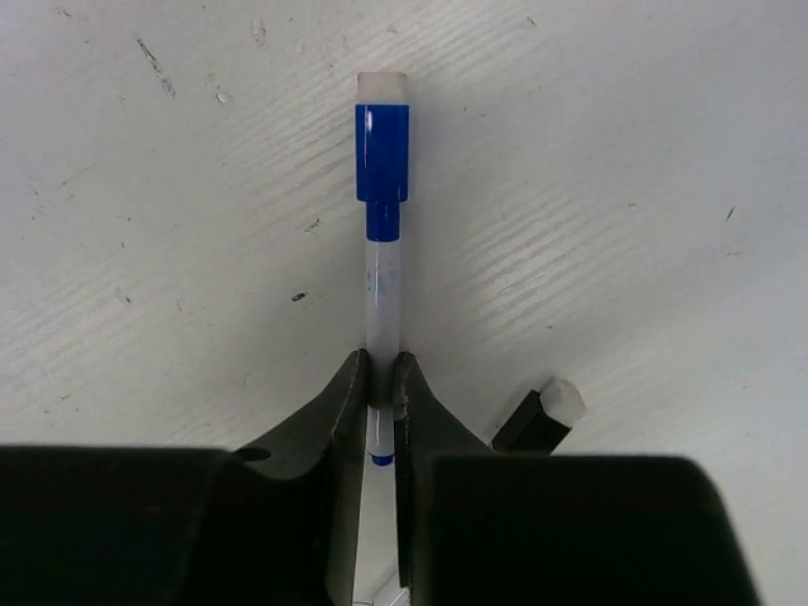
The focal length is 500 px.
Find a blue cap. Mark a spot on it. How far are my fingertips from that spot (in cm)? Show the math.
Where the fingertips would meet: pixel (383, 365), depth ~ 14.9 cm
Blue cap: pixel (383, 125), depth ~ 11.5 cm
Ahead = object depth - fingertip depth = 11.5 - 14.9 = -3.4 cm
Right of the fingertips ~ 0.1 cm
Down from the fingertips ~ -6.0 cm
Straight-line distance = sqrt(ahead**2 + right**2 + down**2) = sqrt((-3.4)**2 + 0.1**2 + (-6.0)**2) = 6.9 cm
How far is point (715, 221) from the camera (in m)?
0.133
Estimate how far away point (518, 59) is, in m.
0.122
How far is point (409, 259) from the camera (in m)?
0.140
